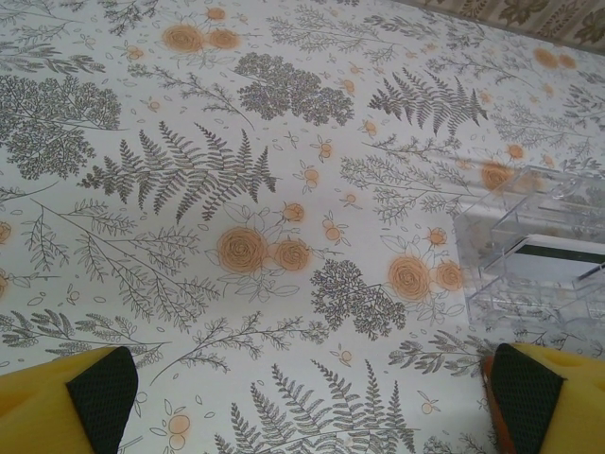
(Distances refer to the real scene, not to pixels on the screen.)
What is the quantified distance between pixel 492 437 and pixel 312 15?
46.9 centimetres

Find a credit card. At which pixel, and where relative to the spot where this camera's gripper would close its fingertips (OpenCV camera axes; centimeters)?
(553, 259), offset (19.9, -0.8, 20.2)

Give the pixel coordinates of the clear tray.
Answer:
(492, 231)

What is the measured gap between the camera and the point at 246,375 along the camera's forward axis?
26.0 centimetres

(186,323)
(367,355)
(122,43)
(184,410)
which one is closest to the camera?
(184,410)

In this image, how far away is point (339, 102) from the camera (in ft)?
1.288

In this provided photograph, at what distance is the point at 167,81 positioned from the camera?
13.80 inches

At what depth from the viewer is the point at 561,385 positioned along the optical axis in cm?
6.9

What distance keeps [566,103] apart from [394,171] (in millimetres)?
314

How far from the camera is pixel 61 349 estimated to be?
24.0 cm

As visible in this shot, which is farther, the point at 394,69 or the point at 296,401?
the point at 394,69

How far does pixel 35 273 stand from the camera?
0.254m

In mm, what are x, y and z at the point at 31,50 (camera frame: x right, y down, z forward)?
(-247, -160, 329)

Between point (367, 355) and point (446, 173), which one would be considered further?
point (446, 173)

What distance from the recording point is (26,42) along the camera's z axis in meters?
0.331

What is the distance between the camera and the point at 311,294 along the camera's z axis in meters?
0.297

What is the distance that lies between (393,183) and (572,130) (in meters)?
0.292

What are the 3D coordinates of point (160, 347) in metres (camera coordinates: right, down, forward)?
(-0.101, 0.083, 0.254)

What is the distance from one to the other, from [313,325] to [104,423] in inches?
8.41
